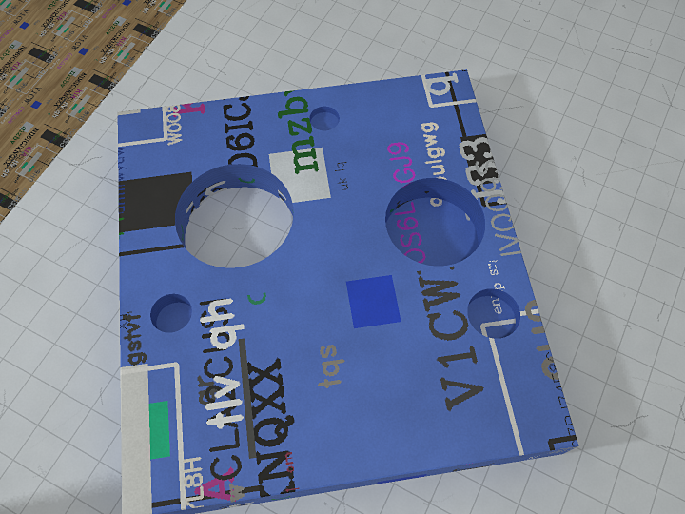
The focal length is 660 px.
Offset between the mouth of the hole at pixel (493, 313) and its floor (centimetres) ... 0.8
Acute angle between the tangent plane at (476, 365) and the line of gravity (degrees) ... 90
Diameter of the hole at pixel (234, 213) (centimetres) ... 5.3
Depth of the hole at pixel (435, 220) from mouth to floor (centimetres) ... 1.8
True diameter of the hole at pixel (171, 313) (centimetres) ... 1.7
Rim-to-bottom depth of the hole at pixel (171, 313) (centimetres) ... 1.0
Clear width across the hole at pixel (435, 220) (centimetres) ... 4.4
